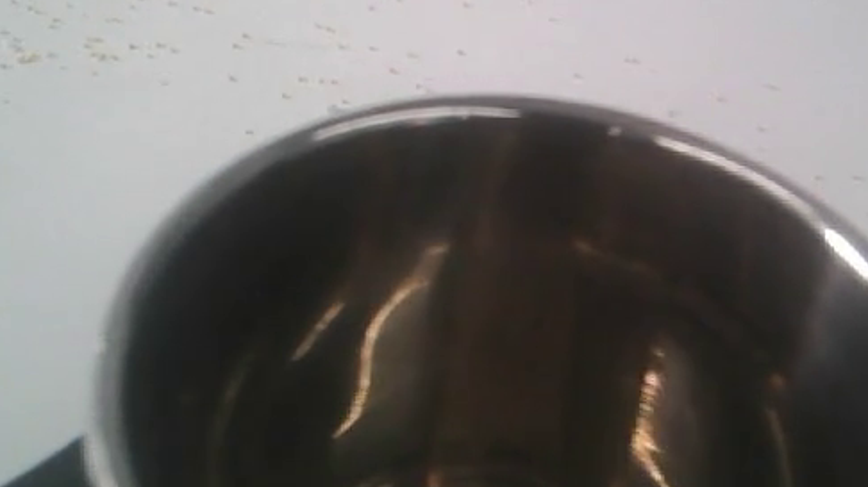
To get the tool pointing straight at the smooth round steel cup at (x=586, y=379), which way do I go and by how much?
Right 1.3 cm / up 1.0 cm.
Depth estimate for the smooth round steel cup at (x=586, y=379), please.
Roughly 11.6 cm.
